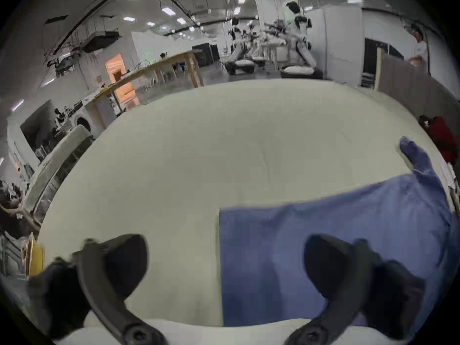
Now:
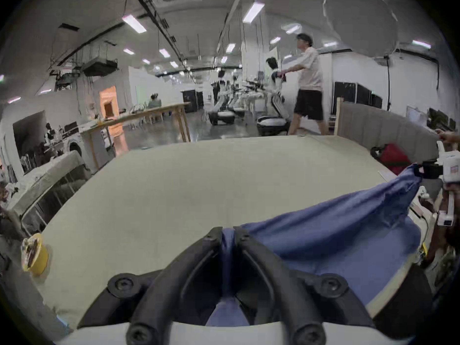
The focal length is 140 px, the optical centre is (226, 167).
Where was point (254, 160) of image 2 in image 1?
[289, 102]
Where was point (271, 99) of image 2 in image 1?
[295, 45]
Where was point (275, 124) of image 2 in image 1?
[302, 72]
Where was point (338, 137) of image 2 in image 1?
[379, 93]
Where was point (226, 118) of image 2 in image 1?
[245, 66]
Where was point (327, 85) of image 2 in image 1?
[359, 38]
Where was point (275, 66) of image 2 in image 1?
[298, 11]
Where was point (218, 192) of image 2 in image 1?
[236, 149]
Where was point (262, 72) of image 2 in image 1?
[282, 20]
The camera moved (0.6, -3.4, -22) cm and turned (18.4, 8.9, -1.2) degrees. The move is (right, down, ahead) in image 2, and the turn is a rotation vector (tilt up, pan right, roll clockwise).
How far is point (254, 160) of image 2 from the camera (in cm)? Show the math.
Same point in image 1: (289, 102)
Lens distortion: too large to triangulate
Depth by eye ≈ 69.9 cm
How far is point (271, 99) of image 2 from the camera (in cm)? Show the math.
Same point in image 1: (295, 45)
Lens distortion: too large to triangulate
Depth by eye ≈ 240.7 cm
